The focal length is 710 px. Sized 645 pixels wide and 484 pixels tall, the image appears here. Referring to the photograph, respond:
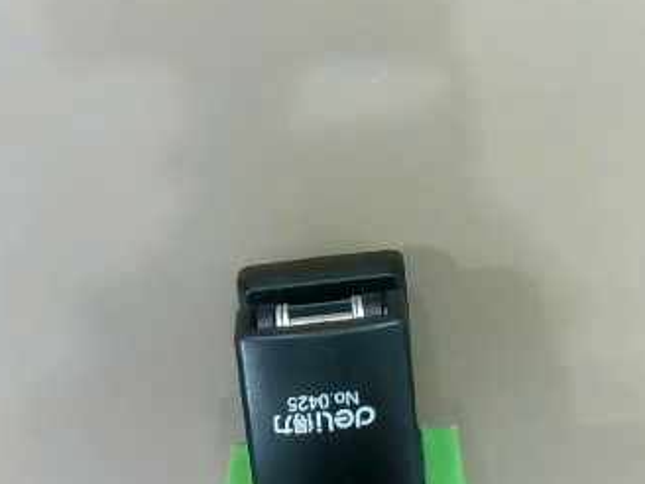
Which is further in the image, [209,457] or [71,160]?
[209,457]

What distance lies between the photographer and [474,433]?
0.166 m

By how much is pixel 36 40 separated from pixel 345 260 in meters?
0.078

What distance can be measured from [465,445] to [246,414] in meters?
0.074

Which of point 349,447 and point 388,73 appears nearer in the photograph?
point 349,447

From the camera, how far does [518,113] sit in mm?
143

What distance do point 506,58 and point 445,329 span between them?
0.198 ft

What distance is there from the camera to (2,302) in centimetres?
15.2

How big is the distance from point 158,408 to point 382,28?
0.099 metres

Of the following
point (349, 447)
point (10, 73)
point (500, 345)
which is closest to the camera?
point (349, 447)

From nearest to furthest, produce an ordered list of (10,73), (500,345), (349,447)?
(349,447) < (10,73) < (500,345)

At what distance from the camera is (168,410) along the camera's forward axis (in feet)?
0.530

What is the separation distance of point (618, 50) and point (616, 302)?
57 millimetres

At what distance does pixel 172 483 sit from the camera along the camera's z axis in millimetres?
168

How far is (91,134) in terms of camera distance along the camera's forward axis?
14.2 centimetres

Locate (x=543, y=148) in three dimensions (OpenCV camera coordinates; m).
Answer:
(0.047, -0.020, 0.145)

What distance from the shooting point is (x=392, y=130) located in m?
0.144

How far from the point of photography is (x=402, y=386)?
0.370ft

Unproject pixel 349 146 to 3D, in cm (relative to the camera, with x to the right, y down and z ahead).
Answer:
(0.5, -1.9, 14.4)

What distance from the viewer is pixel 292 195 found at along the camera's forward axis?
147 mm

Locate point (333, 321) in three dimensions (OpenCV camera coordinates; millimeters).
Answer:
(2, 13, 114)

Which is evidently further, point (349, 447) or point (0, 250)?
point (0, 250)

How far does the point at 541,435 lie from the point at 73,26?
0.143 metres
